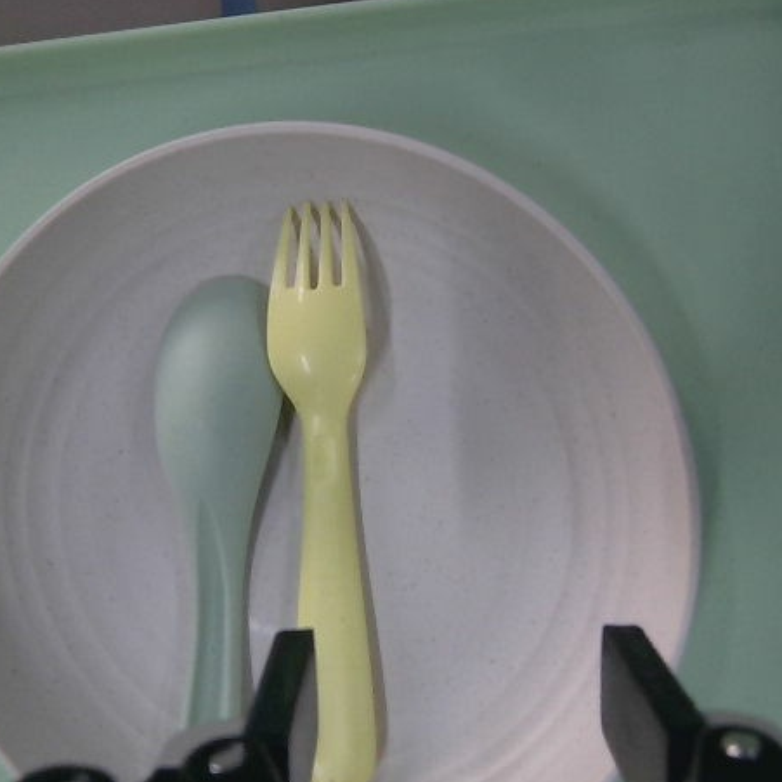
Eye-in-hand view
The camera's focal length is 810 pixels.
### does the gripper need to shift left to line up with the plate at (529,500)
(yes/no)
no

### Which way is the fork, left or right of the gripper jaws? Reply in plain English.
left

### With 0.03 meters more along my pointing direction, would I still be short of the fork? (yes/no)
yes

### To point directly at the plate, which way does the arm need to shift in the wrist camera view, upward or downward? Reply in plain English.
Up.

### I need the approach-axis distance from the fingertips to the plate. Reply in plain English.
The plate is 0.060 meters ahead.

